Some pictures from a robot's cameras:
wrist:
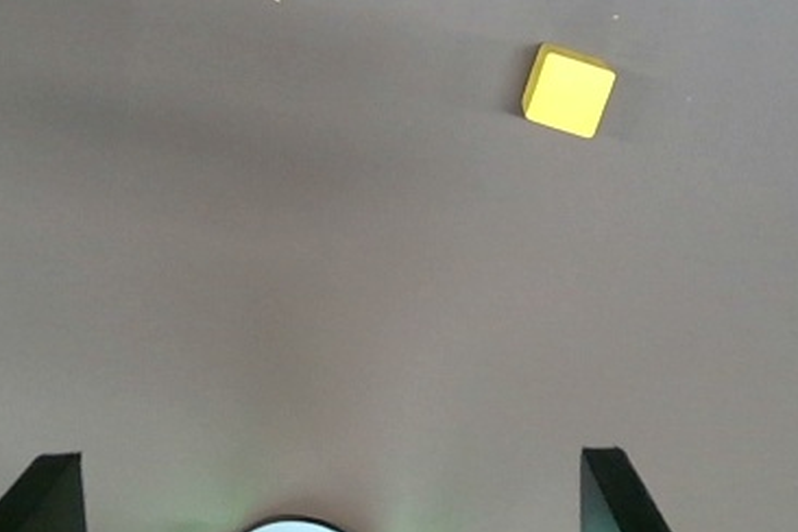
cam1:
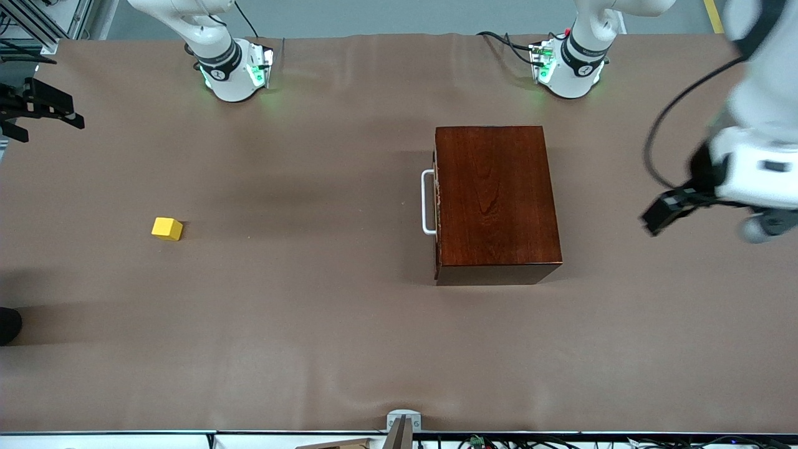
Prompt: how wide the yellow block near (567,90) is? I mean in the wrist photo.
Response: roughly 5.8 cm

